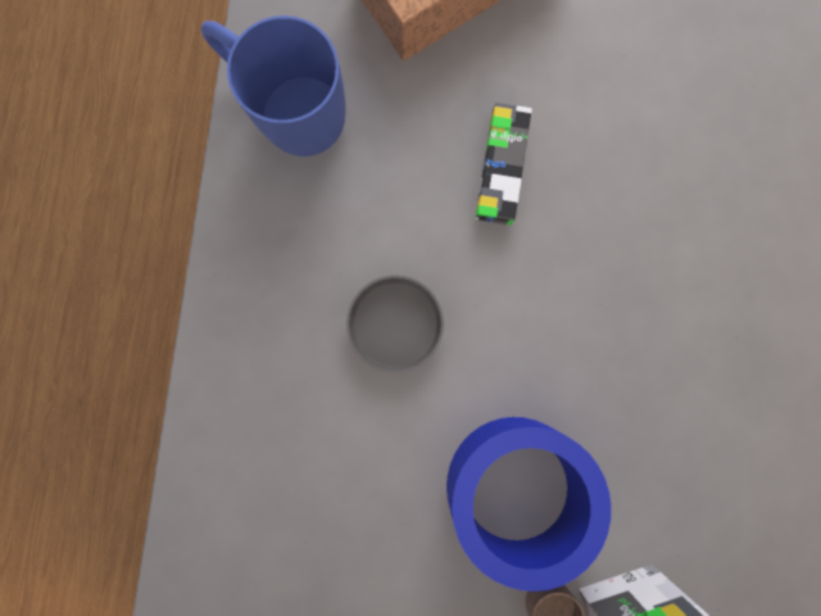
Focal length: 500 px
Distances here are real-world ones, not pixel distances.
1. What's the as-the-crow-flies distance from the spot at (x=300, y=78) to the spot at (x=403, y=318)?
Approx. 8.0 inches.
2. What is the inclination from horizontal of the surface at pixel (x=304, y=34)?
Approx. 90 deg.
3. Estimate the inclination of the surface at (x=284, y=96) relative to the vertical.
Approx. 90 deg.
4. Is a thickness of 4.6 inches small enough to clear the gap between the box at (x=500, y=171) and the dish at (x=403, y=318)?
No.
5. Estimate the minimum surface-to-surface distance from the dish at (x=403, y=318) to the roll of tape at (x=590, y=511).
Approx. 2.5 inches.
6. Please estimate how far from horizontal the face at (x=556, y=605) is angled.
Approx. 0 deg.
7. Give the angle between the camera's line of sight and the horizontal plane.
Approx. 86 deg.
